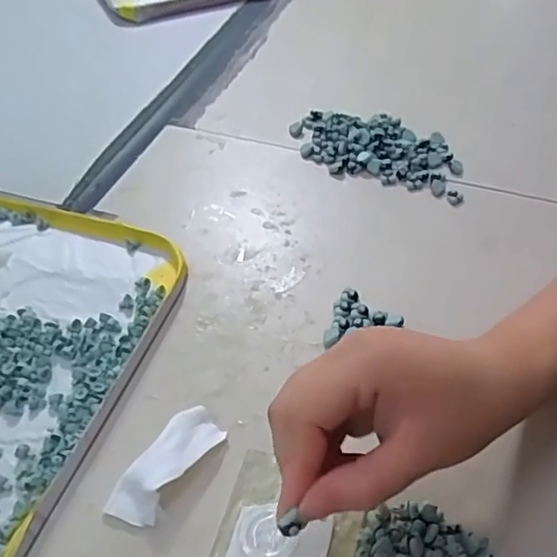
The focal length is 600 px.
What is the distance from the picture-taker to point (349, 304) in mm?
399

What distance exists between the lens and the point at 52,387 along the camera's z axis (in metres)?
0.369

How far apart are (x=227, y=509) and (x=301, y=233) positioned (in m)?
0.219

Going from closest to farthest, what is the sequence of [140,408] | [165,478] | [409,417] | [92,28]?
[409,417], [165,478], [140,408], [92,28]

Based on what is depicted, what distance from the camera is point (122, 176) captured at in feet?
1.676

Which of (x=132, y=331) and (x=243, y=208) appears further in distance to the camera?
(x=243, y=208)

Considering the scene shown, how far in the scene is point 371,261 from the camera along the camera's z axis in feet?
1.411

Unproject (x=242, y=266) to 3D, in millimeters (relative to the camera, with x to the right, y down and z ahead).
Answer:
(-23, -6, 436)

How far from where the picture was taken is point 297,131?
545mm

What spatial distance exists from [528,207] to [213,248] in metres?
0.247

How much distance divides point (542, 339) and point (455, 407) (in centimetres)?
6.7

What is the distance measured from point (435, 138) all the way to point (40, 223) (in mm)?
322

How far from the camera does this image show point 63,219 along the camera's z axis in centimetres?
46.9

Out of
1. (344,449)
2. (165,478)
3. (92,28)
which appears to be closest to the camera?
(344,449)

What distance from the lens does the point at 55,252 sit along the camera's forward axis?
0.453m

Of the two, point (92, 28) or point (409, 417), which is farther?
point (92, 28)

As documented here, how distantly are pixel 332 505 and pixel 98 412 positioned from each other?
0.171 m

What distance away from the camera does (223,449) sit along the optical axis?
333mm

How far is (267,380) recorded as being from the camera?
36.3 cm

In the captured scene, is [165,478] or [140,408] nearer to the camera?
[165,478]

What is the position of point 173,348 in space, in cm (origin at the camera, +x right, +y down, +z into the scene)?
(-6.5, 4.7, 39.0)

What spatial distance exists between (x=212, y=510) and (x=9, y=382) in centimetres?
14.7

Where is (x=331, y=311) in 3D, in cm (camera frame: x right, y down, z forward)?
(3.7, 2.4, 40.0)
